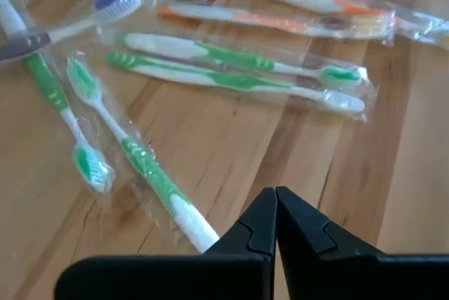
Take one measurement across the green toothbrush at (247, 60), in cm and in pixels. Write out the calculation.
Actual span ≈ 19.1 cm
Endpoints: (105, 37), (361, 79)
Span in the image = √((361 − 105)² + (79 − 37)²) = 259 px
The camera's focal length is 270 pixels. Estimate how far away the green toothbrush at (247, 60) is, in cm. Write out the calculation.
Depth = focal length × actual span / span in the image = 270 × 19.1 / 259 = 19.9 cm
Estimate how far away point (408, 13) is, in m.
0.24
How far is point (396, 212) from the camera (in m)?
0.18
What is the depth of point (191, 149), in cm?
17.8
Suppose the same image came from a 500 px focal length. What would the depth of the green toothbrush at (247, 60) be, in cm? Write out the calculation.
Depth = focal length × actual span / span in the image = 500 × 19.1 / 259 = 36.9 cm
